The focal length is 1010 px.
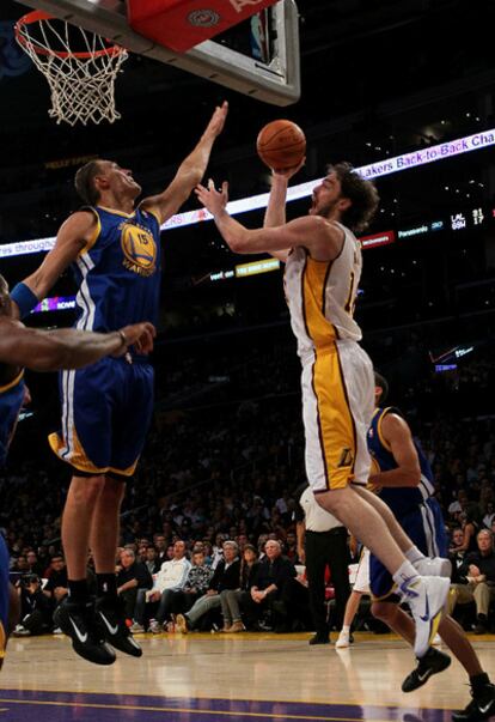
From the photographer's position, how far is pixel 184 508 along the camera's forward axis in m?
22.5

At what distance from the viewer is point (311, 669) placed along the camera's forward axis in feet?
26.0

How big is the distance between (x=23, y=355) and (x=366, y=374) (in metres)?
1.99

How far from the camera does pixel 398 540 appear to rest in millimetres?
4867

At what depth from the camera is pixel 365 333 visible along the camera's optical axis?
27812 mm

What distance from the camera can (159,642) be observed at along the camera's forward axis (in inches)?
496

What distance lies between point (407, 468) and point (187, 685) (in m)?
2.50

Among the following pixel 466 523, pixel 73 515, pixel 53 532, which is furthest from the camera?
pixel 53 532

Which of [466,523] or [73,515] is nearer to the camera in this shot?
[73,515]

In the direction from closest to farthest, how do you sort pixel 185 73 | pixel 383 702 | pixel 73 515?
pixel 73 515 → pixel 383 702 → pixel 185 73

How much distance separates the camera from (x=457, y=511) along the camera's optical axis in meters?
15.3

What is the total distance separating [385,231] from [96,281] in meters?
21.9

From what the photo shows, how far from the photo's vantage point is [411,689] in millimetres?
4645

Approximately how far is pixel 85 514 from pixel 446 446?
16689 millimetres

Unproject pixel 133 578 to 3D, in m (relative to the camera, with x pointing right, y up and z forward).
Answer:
(-1.67, -3.18, 14.75)

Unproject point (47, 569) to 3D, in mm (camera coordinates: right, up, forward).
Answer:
(-3363, -3493, 16969)

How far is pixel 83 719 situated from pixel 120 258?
2.44m

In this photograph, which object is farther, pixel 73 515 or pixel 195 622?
pixel 195 622

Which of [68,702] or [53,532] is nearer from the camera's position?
[68,702]

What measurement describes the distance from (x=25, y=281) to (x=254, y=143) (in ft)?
89.3

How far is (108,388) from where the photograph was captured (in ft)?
15.9

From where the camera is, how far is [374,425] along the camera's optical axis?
20.9 ft

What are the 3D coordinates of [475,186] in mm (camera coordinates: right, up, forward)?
(6258, 4796, 27766)
